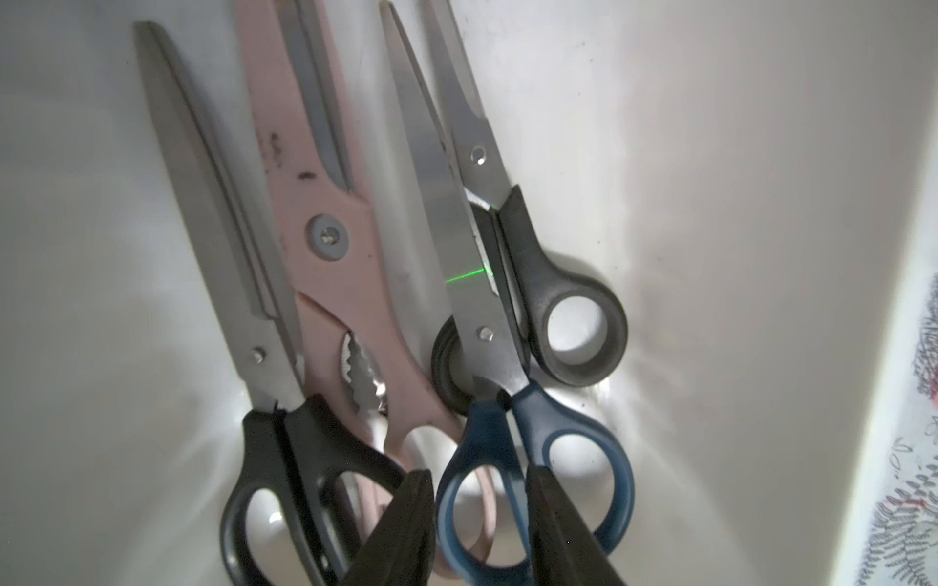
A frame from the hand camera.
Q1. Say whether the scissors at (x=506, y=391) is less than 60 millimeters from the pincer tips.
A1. Yep.

